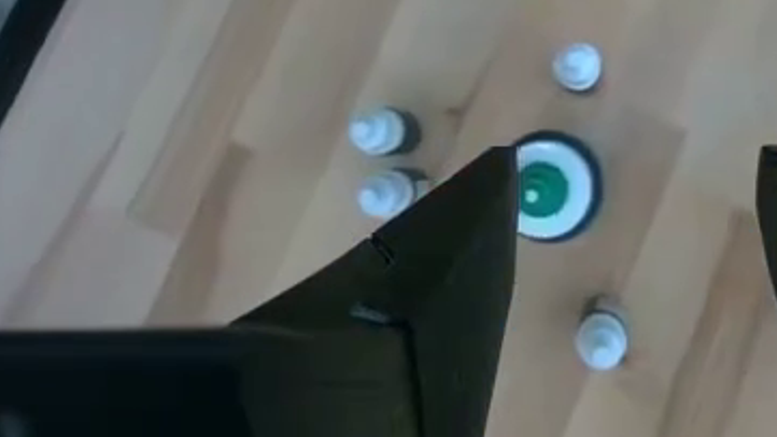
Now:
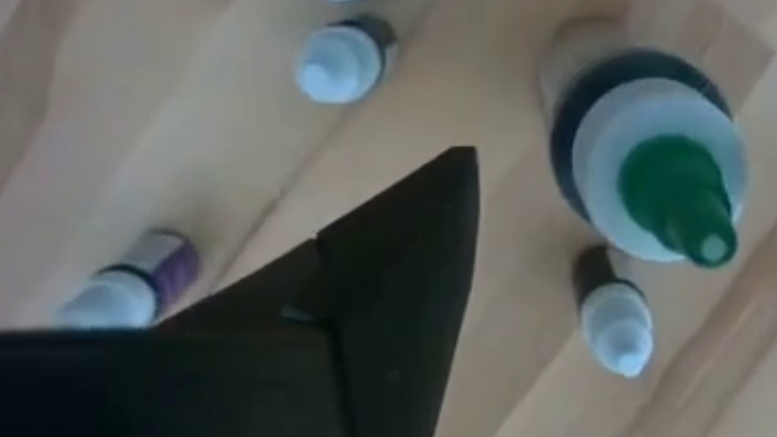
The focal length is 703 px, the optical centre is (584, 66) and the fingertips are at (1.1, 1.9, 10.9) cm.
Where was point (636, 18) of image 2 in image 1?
[581, 129]
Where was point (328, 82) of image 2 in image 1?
[376, 200]
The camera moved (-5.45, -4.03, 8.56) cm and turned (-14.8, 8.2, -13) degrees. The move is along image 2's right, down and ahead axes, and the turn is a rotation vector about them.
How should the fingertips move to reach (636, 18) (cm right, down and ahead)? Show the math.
Match in image 1: (581, 129)
Lens distortion: small
With the camera's turn undone = (581, 129) rotated by (14.8, -8.2, 13) degrees = (486, -67)
Parallax in x = 486 - 636 = -150 px
Pixels from centre = 486 - 584 = -98 px
Depth = (focal length · move right - pixels from centre · move ahead) / parallax = (703 · (-5.45) - (-98) · 8.56) / (-150) = (-3831.35 - (-838.88)) / (-150) = -2992.47 / (-150) = 19.9 cm
Right of the camera = (x - centre x) · depth / focal length = (636 - 584) · 19.9 / 703 = 1.5 cm
Down from the camera = (y - centre y) · depth / focal length = (18 - 66) · 19.9 / 703 = -1.4 cm
Offset = (right, down, depth) - fingertips = (1.5, -1.4, 19.9) - (1.1, 1.9, 10.9) = (0.4, -3.3, 9.0) cm
Between the fingers? no
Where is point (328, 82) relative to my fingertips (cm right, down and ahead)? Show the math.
Match in image 1: (376, 200)
Lens distortion: small
With the camera's turn undone = (376, 200) rotated by (14.8, -8.2, 13) degrees = (258, -44)
Parallax in y = -44 - 82 = -126 px
Pixels from centre = -44 - 66 = -110 px
Depth = (focal length · move down - pixels from centre · move ahead) / parallax = (703 · (-4.03) - (-110) · 8.56) / (-126) = (-2833.09 - (-941.6)) / (-126) = -1891.49 / (-126) = 15.0 cm
Right of the camera = (x - centre x) · depth / focal length = (328 - 584) · 15.0 / 703 = -5.5 cm
Down from the camera = (y - centre y) · depth / focal length = (82 - 66) · 15.0 / 703 = 0.3 cm
Offset = (right, down, depth) - fingertips = (-5.5, 0.3, 15.0) - (1.1, 1.9, 10.9) = (-6.6, -1.6, 4.1) cm
Between the fingers? no
